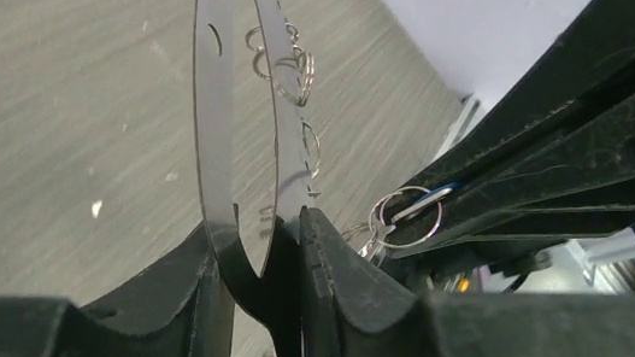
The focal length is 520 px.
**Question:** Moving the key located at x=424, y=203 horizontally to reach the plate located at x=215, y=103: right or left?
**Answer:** left

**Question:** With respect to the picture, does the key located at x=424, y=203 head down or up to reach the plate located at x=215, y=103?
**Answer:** up

